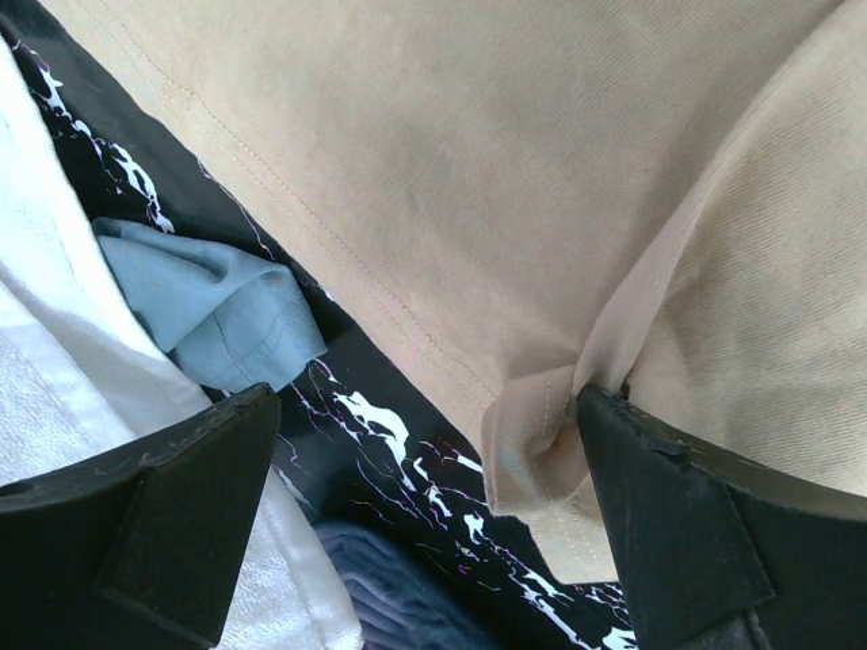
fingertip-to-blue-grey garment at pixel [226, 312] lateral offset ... 9.1 centimeters to the left
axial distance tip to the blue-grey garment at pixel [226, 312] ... 7.4 centimeters
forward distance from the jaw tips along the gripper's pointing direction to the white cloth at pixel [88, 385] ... 4.8 centimeters
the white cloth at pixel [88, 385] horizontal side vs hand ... left
